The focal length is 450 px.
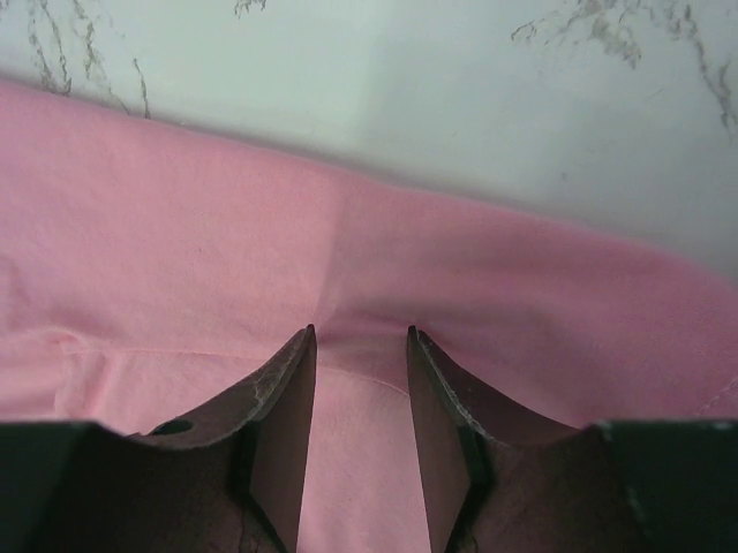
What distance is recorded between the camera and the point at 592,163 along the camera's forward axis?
125mm

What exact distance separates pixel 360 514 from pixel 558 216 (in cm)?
12.8

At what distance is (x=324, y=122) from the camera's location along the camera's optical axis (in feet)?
0.480

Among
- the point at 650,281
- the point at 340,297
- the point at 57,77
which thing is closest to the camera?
the point at 650,281

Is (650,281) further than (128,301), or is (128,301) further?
(128,301)

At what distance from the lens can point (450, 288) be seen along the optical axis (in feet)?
0.471

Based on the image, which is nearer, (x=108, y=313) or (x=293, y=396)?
(x=293, y=396)

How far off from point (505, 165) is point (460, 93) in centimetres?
2.5

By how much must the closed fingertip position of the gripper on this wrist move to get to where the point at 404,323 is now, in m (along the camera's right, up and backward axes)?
(0.014, 0.005, -0.002)

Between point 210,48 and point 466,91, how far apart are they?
0.088 meters

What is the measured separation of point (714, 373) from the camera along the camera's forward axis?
0.426 ft

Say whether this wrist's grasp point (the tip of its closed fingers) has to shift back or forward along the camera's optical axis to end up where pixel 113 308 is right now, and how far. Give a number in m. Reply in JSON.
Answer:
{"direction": "forward", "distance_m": 0.036}

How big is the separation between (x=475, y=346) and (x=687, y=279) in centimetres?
6.3

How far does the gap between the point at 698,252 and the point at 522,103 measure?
0.063 meters

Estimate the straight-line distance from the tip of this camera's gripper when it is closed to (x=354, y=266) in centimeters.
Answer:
2.4

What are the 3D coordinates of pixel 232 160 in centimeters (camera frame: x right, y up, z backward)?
(-4.7, 4.1, -15.7)

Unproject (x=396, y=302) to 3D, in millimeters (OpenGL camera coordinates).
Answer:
(10, -8, -149)

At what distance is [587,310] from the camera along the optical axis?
0.135m

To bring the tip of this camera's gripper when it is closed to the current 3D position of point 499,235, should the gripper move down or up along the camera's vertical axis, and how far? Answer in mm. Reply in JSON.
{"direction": "up", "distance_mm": 33}

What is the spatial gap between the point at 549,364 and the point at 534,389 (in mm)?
10

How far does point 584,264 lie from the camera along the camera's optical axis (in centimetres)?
13.1

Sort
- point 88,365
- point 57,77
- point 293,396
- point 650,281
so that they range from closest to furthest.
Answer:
point 293,396
point 650,281
point 57,77
point 88,365

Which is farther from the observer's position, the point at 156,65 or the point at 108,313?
the point at 108,313

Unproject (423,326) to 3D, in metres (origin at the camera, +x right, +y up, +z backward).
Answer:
(0.019, -0.016, -0.150)

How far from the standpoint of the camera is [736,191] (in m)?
0.117

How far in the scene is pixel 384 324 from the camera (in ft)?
0.502

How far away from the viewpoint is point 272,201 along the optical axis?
155 millimetres
